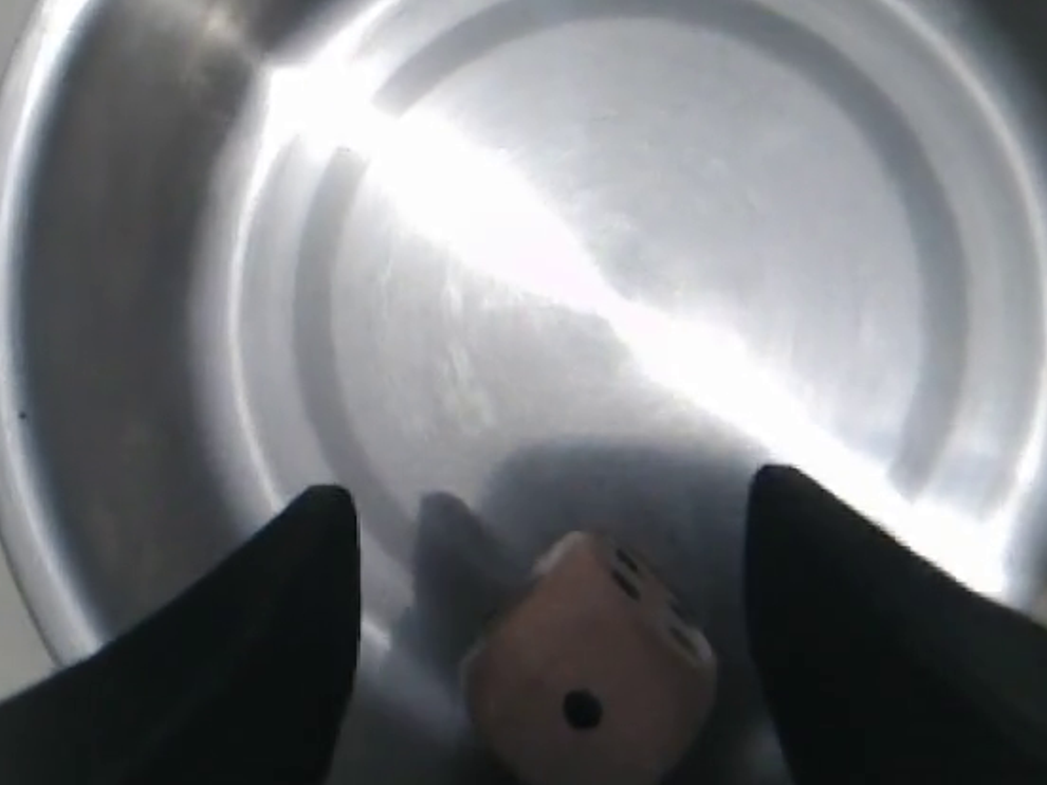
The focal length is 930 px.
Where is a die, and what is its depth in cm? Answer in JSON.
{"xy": [588, 677], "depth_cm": 12.3}
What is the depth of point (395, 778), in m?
0.15
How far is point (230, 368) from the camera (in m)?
0.17
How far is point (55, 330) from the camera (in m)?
0.14
